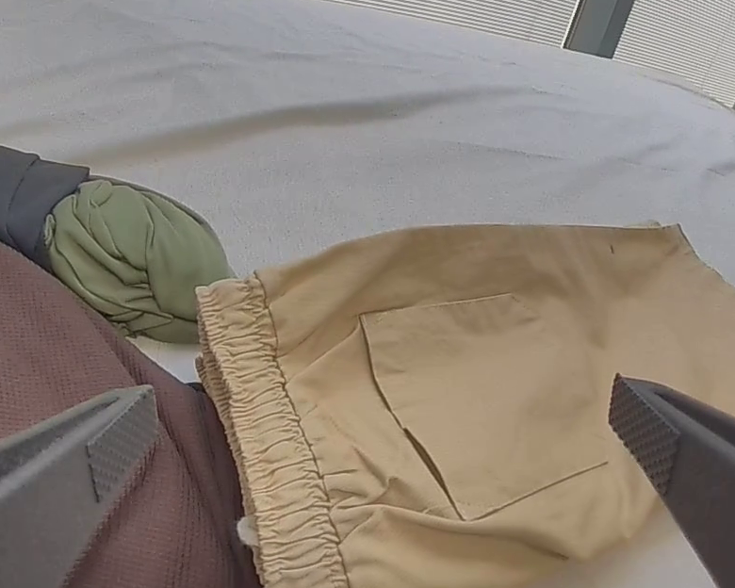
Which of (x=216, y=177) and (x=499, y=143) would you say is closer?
(x=216, y=177)

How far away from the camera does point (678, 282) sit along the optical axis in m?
0.425

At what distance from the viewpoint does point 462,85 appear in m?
0.690

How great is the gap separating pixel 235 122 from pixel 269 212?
13.6 centimetres

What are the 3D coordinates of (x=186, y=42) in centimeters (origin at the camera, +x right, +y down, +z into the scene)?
(-25.6, -33.3, 58.4)

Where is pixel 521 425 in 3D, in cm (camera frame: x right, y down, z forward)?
(7.8, 7.0, 25.3)

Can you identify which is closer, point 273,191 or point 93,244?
point 93,244

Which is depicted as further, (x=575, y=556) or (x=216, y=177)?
(x=216, y=177)

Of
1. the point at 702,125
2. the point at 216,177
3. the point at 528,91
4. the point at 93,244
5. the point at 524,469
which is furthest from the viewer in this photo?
the point at 702,125

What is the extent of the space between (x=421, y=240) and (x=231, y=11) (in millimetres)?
694

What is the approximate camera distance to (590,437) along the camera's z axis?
266mm

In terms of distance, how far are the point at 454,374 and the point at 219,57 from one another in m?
0.520

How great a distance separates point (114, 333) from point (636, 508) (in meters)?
0.291

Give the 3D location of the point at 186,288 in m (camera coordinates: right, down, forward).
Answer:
(-0.105, 0.000, 0.278)

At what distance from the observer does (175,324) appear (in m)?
0.280

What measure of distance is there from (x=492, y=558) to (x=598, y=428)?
0.375 ft

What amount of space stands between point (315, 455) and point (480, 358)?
0.120 meters

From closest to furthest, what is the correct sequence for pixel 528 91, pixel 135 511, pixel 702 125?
pixel 135 511 < pixel 528 91 < pixel 702 125

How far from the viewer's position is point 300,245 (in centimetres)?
36.4

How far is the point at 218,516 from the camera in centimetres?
21.8

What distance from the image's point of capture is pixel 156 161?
386 millimetres

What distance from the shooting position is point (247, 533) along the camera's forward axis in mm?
193

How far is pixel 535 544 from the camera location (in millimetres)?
207
